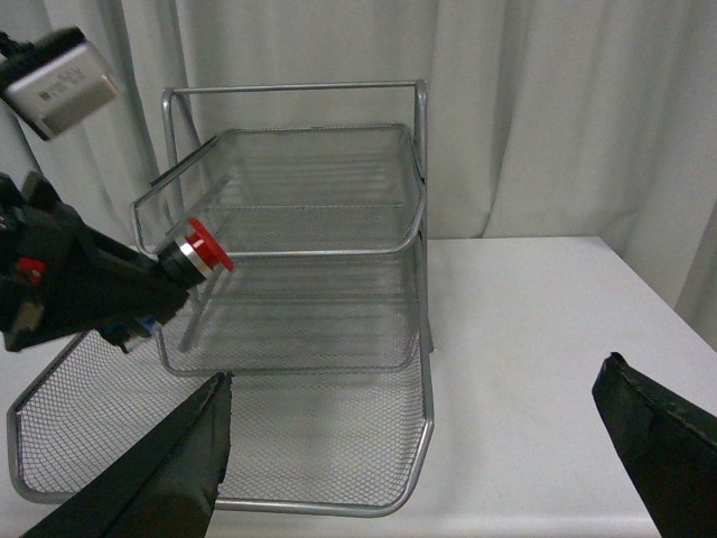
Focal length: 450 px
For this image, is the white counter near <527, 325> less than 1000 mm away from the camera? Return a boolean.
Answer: true
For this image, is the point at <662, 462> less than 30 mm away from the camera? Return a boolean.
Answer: false
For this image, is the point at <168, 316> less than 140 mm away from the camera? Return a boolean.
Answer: false
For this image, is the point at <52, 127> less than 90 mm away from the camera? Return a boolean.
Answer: false
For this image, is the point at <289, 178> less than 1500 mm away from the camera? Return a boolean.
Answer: true
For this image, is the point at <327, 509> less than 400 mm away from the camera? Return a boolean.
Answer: true
